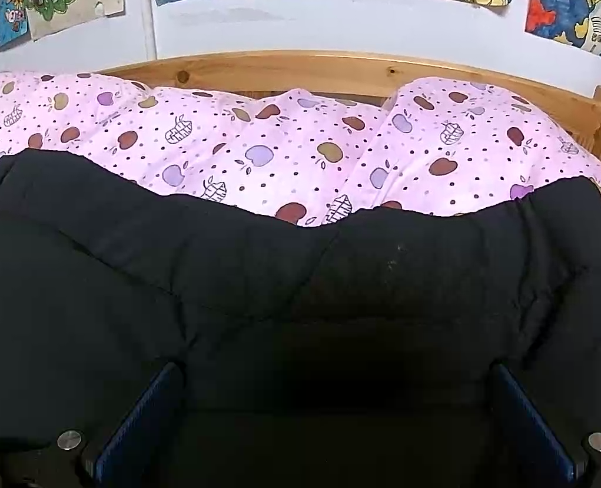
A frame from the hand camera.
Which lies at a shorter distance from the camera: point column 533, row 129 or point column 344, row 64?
Pretty sure it's point column 533, row 129.

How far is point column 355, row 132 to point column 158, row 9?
Straight line: 0.425 meters.

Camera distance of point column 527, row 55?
Depth: 0.379 meters.

